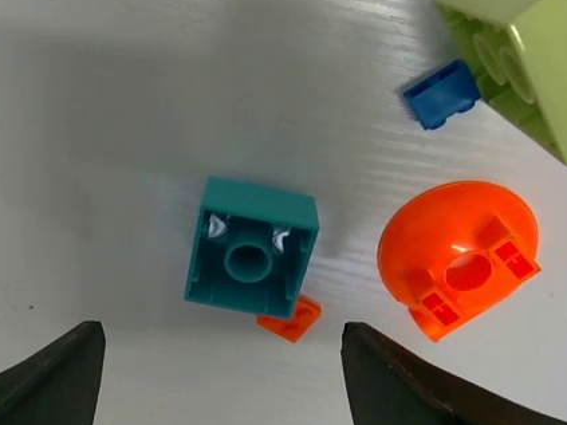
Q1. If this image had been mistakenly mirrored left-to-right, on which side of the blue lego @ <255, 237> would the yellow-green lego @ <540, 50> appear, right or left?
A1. left

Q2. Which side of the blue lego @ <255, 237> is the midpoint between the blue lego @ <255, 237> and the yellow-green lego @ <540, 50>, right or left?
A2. right

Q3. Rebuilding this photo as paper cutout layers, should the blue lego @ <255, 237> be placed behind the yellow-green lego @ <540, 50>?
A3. yes

